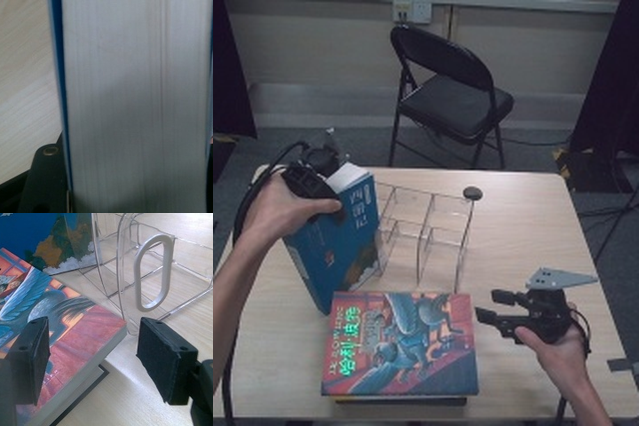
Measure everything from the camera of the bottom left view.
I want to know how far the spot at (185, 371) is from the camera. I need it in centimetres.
7.7 cm
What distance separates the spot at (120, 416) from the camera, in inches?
7.5 in
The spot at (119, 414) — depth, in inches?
7.5 in
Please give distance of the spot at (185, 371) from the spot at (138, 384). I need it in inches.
5.5 in
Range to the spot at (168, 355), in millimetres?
80 mm
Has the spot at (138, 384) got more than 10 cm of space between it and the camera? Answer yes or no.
yes
